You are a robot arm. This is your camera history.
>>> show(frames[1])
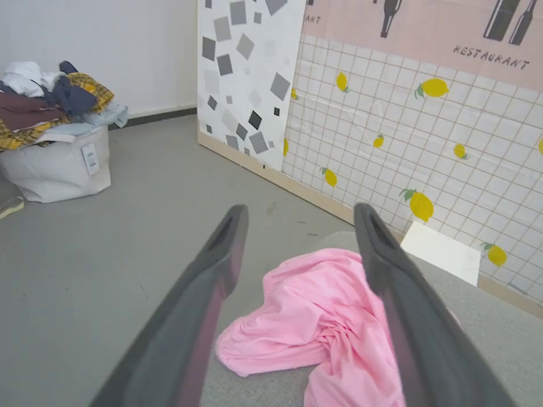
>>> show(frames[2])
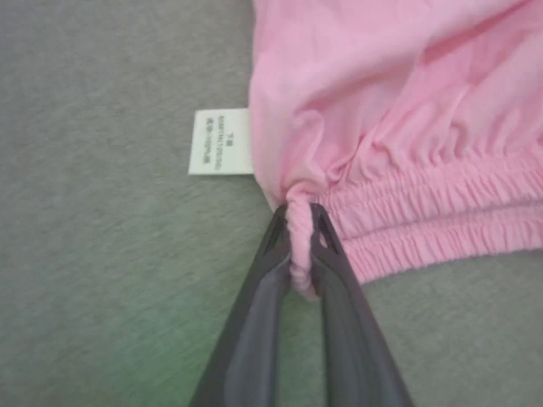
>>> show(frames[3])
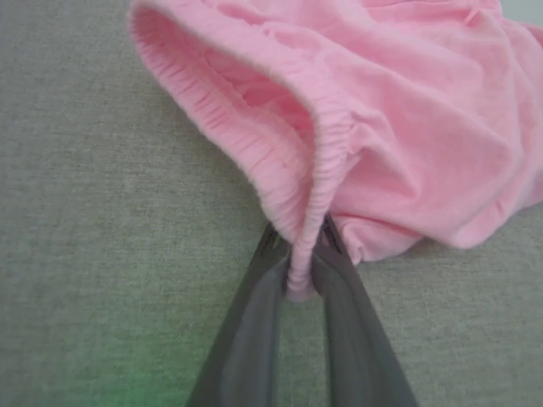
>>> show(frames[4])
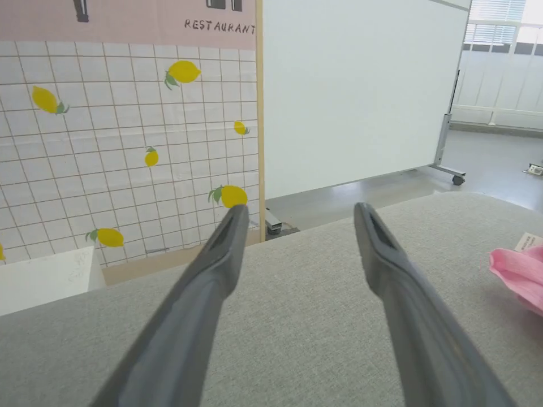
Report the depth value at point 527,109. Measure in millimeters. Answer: Approximately 2551 millimeters.
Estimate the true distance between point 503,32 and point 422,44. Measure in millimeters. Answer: Around 2221 millimeters, point to point.
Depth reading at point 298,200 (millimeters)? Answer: Somewhere near 1258 millimeters.
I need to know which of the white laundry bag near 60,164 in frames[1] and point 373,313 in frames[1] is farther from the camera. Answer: Farther: the white laundry bag near 60,164 in frames[1]
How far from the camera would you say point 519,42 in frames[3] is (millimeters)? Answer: That's 163 millimeters.
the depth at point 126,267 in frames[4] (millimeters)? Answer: Somewhere near 790 millimeters.
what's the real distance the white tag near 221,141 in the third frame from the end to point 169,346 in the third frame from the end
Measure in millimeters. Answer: Straight line: 75 millimeters.
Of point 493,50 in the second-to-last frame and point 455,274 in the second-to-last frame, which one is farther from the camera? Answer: Point 493,50 in the second-to-last frame.
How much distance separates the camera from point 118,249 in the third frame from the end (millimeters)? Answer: Around 102 millimeters.
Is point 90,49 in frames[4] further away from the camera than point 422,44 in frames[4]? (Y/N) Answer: N
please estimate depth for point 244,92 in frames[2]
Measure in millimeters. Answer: 109 millimeters, roughly.
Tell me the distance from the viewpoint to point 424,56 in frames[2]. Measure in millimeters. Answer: Maybe 105 millimeters.
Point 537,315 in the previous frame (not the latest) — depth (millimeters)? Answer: Looks like 105 millimeters.
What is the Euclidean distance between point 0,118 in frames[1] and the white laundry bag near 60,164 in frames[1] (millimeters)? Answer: The distance is about 203 millimeters.
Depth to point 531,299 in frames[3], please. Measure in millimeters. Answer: It's 107 millimeters away.
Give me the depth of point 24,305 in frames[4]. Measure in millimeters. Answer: Its depth is about 541 millimeters.
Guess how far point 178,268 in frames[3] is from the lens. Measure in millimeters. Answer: 96 millimeters, roughly.
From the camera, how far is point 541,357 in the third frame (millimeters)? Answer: I'd estimate 98 millimeters.
